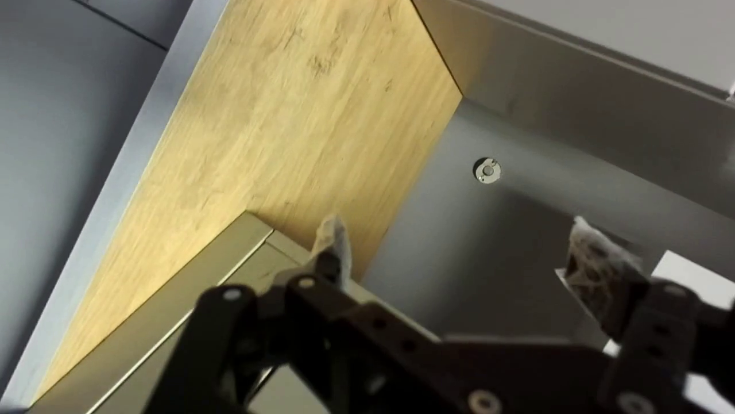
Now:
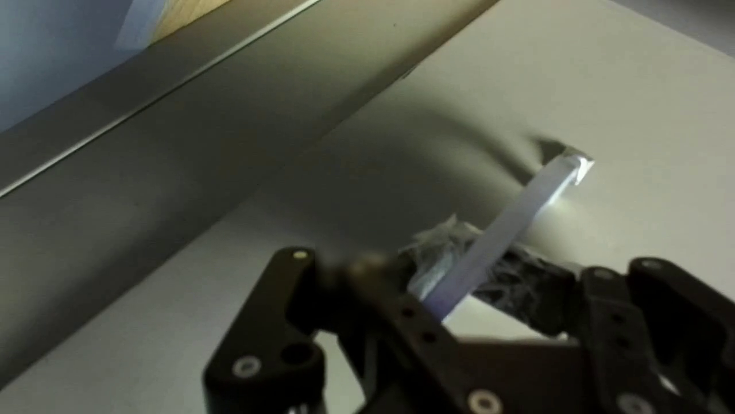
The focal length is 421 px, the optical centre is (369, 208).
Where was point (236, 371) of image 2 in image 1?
on the gripper
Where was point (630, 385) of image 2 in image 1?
on the gripper
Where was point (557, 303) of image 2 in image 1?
on the gripper
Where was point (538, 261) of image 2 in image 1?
on the gripper
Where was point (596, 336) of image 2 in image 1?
on the gripper
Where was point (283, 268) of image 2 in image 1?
on the gripper
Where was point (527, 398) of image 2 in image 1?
on the gripper
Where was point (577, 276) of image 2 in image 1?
on the gripper
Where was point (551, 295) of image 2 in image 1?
on the gripper
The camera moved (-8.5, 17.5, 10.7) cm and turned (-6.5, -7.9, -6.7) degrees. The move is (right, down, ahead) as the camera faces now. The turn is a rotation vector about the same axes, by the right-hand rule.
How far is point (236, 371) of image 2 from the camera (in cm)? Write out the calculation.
In image 1: it moves with the camera, so can't triangulate
Depth by eye ~ 8.2 cm
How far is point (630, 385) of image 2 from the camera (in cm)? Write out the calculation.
In image 1: it moves with the camera, so can't triangulate
Depth by eye ~ 7.2 cm
